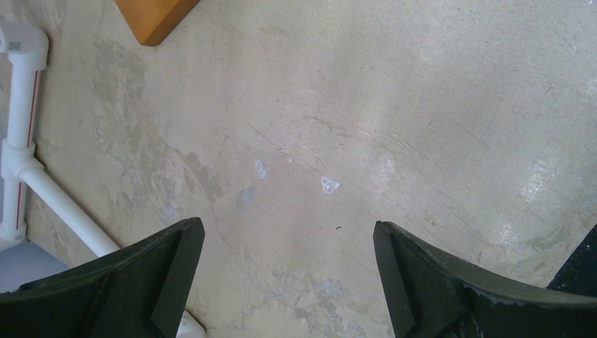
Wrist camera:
[request] Please tell me whether point <24, 175> or point <260, 103> is farther from the camera.
1) point <24, 175>
2) point <260, 103>
[reply] 1)
[request] Camera-to-point <476, 110> range?
1) 0.206 metres
2) 0.107 metres
3) 0.055 metres
4) 0.029 metres
[reply] 1)
[request] camera to point <248, 29> distance pls
1) 0.532 metres
2) 0.255 metres
[reply] 2)
